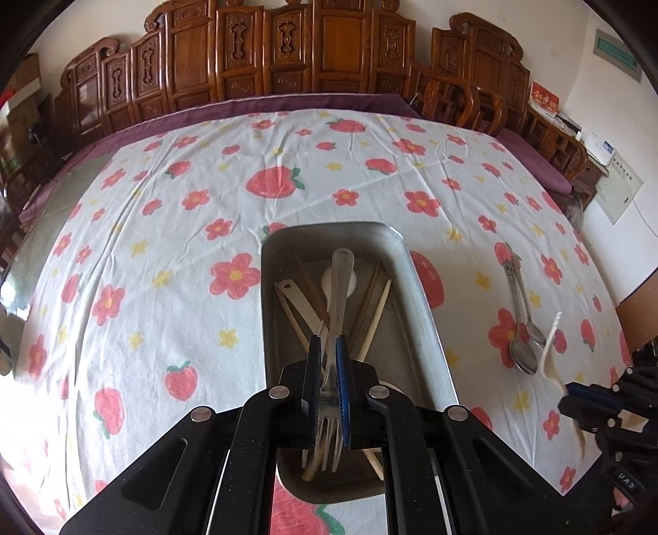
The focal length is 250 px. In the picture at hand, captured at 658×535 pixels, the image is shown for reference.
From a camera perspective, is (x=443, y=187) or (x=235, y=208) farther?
(x=443, y=187)

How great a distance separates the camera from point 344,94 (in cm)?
89.2

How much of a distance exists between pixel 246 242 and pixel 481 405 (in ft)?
0.972

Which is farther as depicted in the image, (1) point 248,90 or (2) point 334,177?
(1) point 248,90

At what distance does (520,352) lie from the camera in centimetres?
20.4

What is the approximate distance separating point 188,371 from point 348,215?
0.807ft

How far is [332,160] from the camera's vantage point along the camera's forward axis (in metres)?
0.372

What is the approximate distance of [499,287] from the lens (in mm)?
258

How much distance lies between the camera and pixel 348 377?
89 mm

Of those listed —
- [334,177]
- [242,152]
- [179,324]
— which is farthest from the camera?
[242,152]

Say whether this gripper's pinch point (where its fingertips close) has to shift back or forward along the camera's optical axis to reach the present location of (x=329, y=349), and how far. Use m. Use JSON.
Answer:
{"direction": "forward", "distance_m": 0.025}

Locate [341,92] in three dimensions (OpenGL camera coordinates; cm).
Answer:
(6.0, 87.3, -94.5)

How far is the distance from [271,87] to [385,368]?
122.1 cm

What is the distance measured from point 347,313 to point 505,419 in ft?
0.644

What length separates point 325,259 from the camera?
9.90 inches

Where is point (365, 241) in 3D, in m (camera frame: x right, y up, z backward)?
(0.035, 0.036, -0.237)

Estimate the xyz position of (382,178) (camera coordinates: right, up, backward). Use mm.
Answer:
(81, 152, -352)

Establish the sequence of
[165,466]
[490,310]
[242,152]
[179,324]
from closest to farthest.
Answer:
[165,466]
[179,324]
[490,310]
[242,152]

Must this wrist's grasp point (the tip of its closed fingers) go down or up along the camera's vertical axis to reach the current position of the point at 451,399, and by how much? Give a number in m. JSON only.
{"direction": "down", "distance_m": 0.047}

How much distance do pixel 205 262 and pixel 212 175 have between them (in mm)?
176

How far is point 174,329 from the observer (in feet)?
0.686

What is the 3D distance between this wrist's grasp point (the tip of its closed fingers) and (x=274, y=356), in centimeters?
8.6

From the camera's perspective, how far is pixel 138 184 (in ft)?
1.097

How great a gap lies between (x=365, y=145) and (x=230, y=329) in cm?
38.1

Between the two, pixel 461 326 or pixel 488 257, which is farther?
pixel 488 257

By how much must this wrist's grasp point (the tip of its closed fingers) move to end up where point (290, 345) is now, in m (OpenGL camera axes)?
(-0.033, -0.022, -0.080)

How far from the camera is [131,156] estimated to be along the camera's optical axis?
40.2 centimetres
